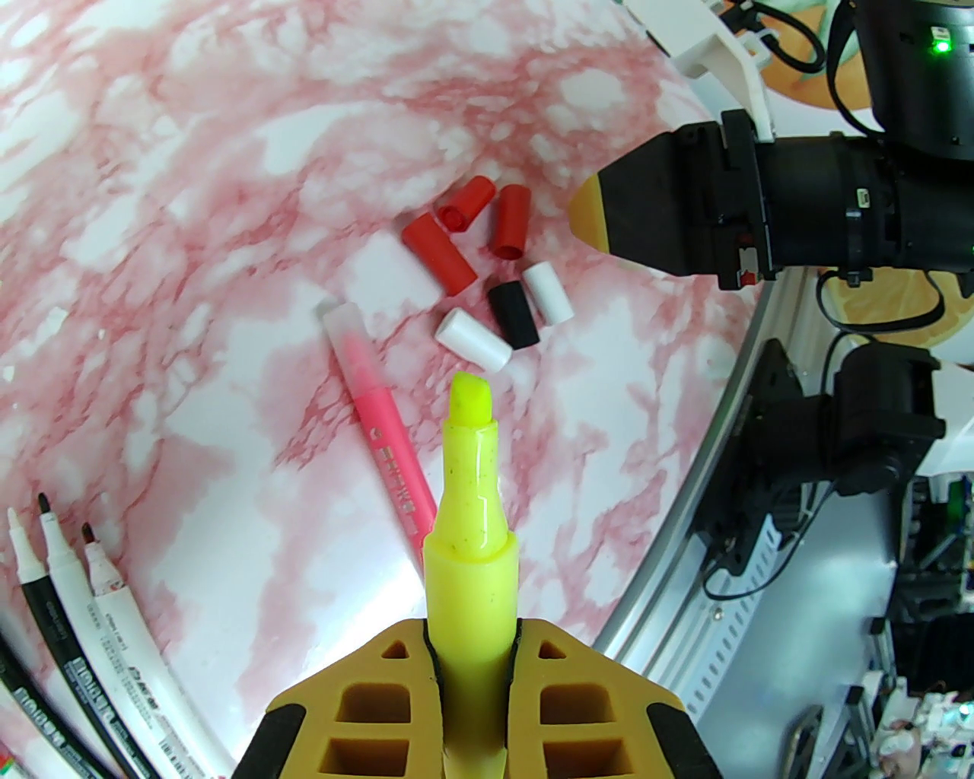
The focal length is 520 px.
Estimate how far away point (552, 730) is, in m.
0.060
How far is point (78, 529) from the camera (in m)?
0.138
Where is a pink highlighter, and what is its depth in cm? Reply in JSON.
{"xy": [380, 420], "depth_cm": 19.4}
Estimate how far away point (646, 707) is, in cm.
6.3
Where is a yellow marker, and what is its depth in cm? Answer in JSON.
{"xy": [472, 548], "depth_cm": 7.3}
